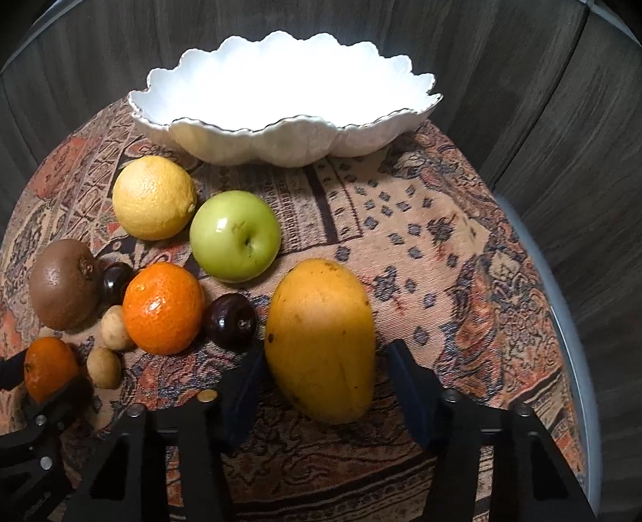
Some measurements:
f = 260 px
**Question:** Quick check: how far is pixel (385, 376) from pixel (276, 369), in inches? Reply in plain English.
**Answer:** Looks like 2.3 in.

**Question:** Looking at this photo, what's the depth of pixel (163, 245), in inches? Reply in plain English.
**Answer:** About 6.1 in from the camera.

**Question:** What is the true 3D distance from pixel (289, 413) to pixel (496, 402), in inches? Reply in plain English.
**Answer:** About 4.1 in apart.

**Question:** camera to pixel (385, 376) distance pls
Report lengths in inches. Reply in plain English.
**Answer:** Close to 4.8 in.

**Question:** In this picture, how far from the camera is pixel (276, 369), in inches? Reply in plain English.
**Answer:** It's roughly 3.9 in from the lens.

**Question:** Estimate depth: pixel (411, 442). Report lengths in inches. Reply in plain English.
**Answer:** Looks like 4.0 in.

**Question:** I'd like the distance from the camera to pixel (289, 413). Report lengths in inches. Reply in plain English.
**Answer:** 4.3 in.

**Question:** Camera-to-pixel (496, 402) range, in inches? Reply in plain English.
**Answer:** I'd estimate 3.7 in.

